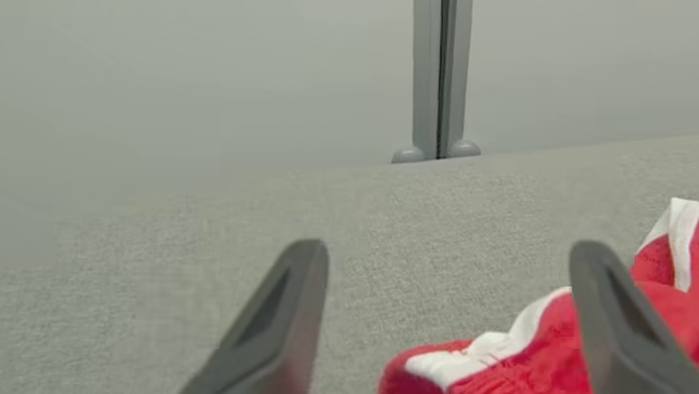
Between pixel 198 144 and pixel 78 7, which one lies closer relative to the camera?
pixel 78 7

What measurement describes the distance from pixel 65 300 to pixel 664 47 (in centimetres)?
69.4

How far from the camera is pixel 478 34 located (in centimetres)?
69.3

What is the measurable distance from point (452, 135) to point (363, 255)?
45.3 cm

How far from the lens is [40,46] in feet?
2.107

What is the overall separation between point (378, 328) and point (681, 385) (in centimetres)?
20.9

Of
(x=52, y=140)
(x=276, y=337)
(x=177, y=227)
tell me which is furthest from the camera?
(x=52, y=140)

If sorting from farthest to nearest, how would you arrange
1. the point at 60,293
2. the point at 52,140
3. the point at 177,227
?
the point at 52,140
the point at 177,227
the point at 60,293

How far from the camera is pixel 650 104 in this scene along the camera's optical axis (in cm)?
76.0

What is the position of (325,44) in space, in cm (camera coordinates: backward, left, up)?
(-67.3, 2.2, 15.6)

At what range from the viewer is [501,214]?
0.354 meters

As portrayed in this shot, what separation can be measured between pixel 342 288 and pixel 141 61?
443 mm

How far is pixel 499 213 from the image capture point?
357 mm

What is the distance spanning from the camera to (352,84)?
2.289 ft

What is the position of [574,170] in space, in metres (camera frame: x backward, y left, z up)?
(-0.405, -0.149, 0.018)

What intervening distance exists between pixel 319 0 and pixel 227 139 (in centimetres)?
17.5

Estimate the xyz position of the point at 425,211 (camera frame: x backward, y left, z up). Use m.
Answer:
(-0.365, -0.044, -0.009)

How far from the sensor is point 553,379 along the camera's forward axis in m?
0.158

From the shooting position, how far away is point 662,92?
0.755 metres

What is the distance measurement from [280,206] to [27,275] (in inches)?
5.04

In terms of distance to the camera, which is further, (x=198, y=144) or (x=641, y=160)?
(x=198, y=144)

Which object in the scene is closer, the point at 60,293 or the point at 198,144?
the point at 60,293

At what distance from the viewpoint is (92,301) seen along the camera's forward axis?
31.0 centimetres
